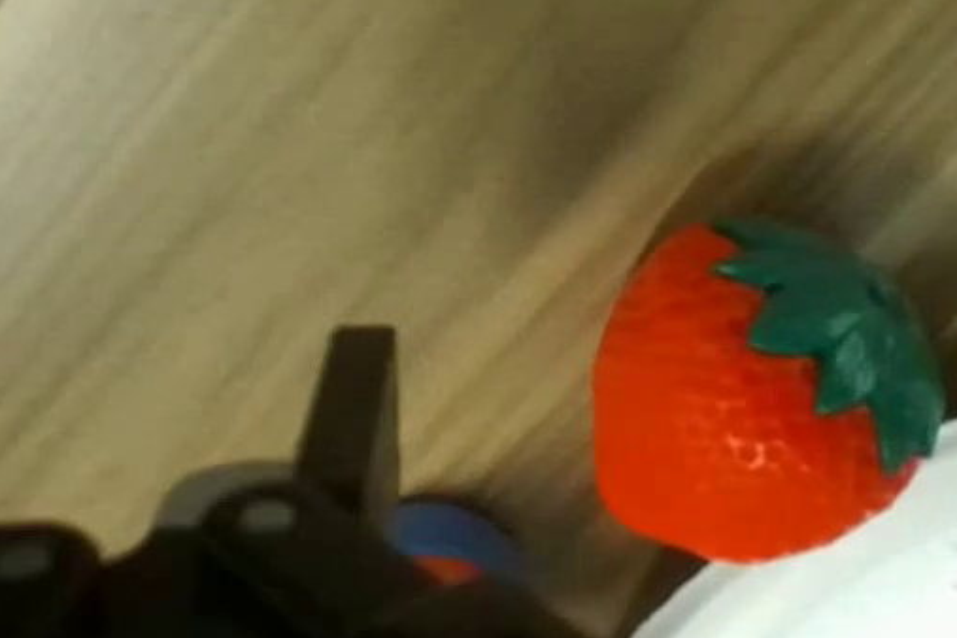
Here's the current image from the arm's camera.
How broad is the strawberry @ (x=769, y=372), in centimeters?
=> Maybe 4.4 cm.
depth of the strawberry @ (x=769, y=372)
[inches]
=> Close to 6.7 in.
